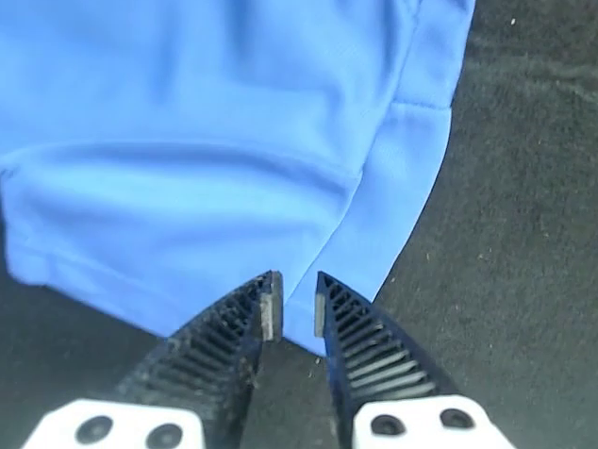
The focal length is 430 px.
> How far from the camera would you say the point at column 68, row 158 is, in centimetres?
The depth is 15.9 centimetres.
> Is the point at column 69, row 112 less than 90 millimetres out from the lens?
No.
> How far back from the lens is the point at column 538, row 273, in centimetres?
It's 18.1 centimetres away.
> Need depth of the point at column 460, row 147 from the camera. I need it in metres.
Estimated at 0.164 metres.
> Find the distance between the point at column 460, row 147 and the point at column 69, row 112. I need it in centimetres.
I get 14.6 centimetres.
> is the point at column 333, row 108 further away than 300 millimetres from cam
No.
